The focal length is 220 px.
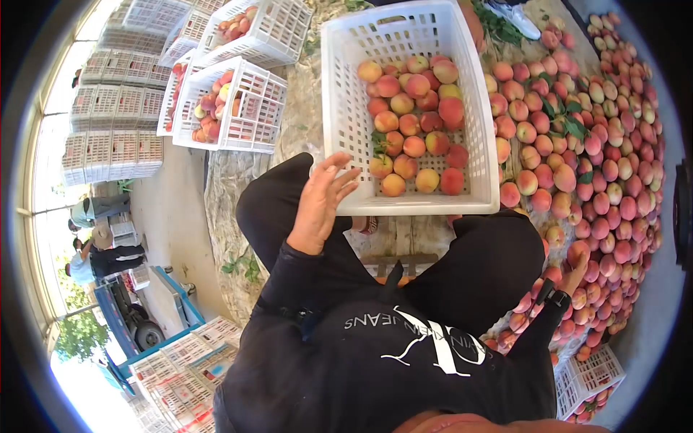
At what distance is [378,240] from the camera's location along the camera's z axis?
2.512 feet

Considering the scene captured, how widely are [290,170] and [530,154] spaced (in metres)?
0.659

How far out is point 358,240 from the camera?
0.788 meters

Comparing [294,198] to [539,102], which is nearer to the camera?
[294,198]

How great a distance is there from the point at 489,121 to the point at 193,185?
1.544 metres

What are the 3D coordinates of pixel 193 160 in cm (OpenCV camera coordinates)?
(-106.4, -36.0, 115.9)

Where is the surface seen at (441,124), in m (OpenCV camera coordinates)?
(0.261, -0.265, 0.579)

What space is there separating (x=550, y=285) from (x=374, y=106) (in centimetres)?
71.4

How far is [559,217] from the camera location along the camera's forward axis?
47.0 centimetres

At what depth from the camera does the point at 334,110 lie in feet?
1.498

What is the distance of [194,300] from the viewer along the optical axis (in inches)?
54.52

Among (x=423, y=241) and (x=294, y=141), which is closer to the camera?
(x=423, y=241)

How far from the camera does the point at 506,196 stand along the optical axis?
0.534 meters

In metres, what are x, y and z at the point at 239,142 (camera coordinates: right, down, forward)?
(-0.410, -0.257, 0.693)

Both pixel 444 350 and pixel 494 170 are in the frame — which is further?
pixel 494 170

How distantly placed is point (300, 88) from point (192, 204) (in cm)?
104.6

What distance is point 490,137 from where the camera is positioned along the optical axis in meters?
0.329

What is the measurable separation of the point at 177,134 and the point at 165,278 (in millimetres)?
1211

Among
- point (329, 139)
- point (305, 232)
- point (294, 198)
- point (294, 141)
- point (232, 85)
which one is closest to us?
point (305, 232)

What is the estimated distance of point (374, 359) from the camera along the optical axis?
0.196 metres

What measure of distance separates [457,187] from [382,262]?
0.351m

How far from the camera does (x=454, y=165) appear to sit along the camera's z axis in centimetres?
59.0

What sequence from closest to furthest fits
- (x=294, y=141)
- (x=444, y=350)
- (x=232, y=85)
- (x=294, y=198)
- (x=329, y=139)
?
(x=444, y=350) → (x=294, y=198) → (x=329, y=139) → (x=232, y=85) → (x=294, y=141)
